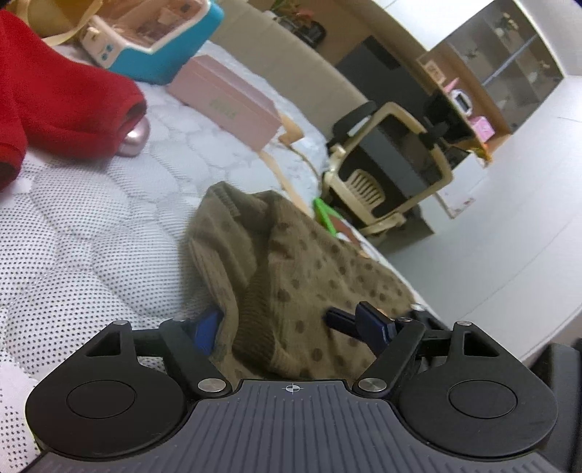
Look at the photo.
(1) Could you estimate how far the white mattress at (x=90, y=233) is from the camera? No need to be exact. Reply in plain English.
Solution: The white mattress at (x=90, y=233) sits about 13cm away.
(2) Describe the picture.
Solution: A black gripper is close to a crumpled olive cloth on a white quilted surface, with other items and a wooden chair further back.
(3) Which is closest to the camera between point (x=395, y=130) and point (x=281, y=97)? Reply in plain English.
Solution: Point (x=395, y=130), it seems.
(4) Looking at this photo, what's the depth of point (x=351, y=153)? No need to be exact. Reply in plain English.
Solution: 121cm from the camera.
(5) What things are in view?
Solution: An olive cloth, a red cloth, a pinkish box, a blue and white container, a wooden chair, shelves and a black gripper.
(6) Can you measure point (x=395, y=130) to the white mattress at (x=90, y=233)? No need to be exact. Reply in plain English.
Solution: Best guess: 121cm.
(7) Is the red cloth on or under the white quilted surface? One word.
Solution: On
